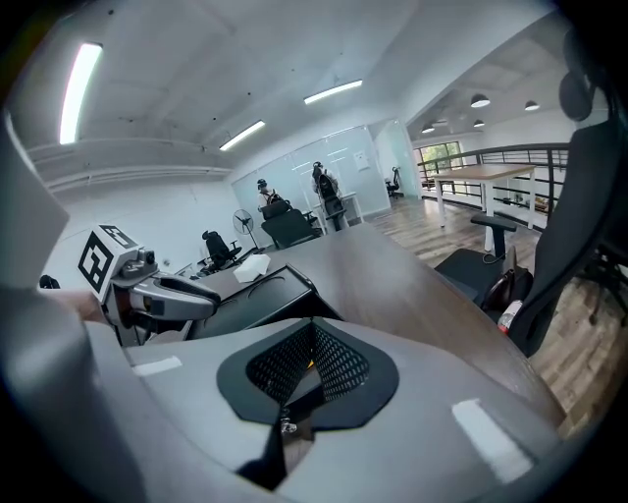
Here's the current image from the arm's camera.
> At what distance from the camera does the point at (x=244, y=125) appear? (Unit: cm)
Somewhere near 308.0 centimeters.
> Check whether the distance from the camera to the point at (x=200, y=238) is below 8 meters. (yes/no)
Yes
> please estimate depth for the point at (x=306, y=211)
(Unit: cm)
Around 401.9 centimeters.
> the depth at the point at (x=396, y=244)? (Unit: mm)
398 millimeters.
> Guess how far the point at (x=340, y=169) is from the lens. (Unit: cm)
Looks like 363.3 centimeters.
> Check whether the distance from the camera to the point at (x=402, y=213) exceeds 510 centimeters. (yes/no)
No
